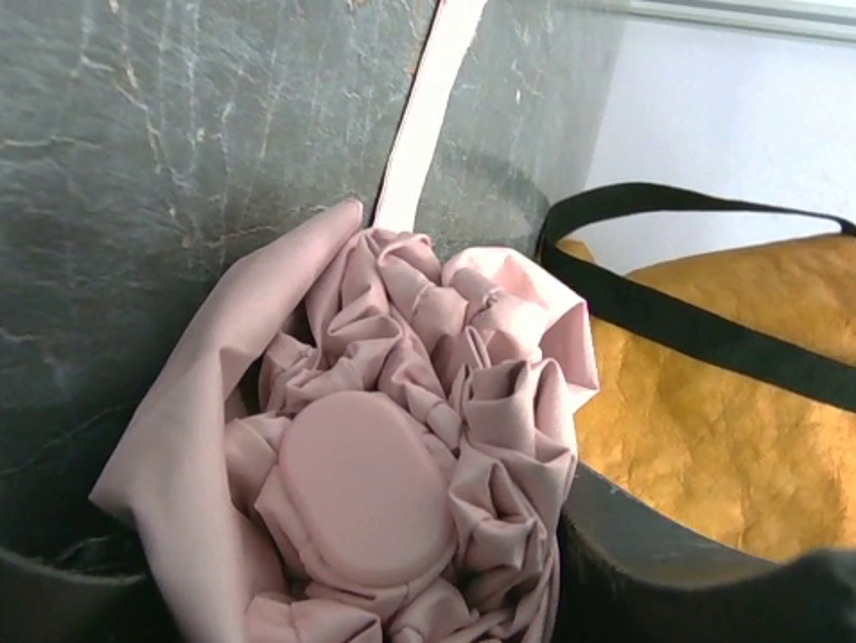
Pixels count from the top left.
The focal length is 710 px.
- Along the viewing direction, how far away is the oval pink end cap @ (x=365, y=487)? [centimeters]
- 8.6 centimeters
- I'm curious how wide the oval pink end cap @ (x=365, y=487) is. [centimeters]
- 1.7 centimeters
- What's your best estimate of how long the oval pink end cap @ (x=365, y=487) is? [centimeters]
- 2.5 centimeters
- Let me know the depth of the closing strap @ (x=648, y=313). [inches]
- 17.8 inches
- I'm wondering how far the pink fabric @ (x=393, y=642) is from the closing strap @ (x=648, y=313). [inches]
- 15.9 inches
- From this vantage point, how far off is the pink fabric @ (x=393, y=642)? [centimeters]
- 8.1 centimeters
